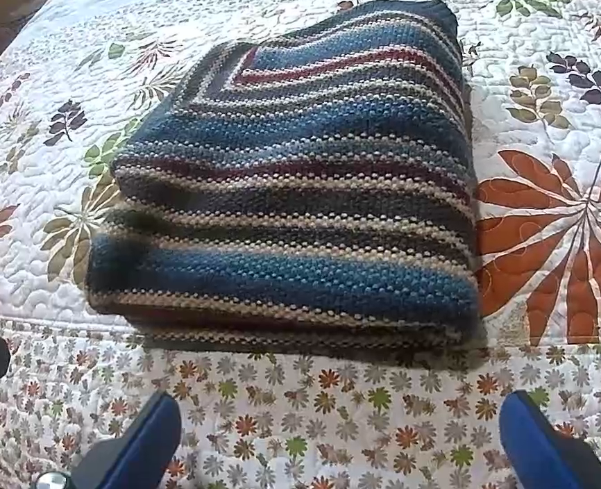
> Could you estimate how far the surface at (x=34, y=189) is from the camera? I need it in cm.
Depth: 42.1cm.
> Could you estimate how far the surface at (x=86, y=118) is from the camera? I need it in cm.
Depth: 47.9cm.
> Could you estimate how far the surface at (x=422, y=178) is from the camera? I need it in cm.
Depth: 22.6cm.
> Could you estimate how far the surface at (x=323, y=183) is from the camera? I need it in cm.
Depth: 24.3cm.
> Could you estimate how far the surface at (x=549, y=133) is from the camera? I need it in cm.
Depth: 30.9cm.
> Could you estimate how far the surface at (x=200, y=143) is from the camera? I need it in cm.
Depth: 28.4cm.
